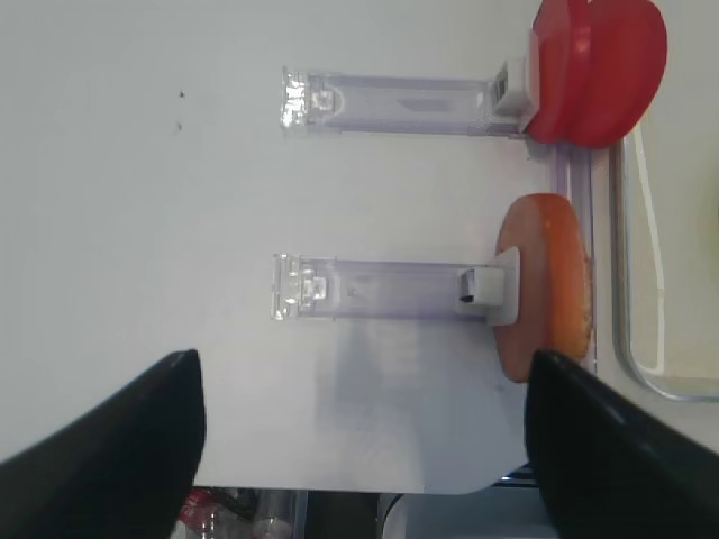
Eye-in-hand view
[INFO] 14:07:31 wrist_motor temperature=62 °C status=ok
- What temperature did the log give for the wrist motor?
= 62 °C
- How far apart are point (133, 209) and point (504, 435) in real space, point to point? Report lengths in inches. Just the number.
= 10.0
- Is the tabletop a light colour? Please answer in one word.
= Yes
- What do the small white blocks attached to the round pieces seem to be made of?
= Plastic
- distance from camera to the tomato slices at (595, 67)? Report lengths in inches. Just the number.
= 10.6
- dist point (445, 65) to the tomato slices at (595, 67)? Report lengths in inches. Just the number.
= 4.0
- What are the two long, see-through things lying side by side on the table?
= Clear rails or strips
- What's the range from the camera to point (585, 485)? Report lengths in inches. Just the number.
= 3.6
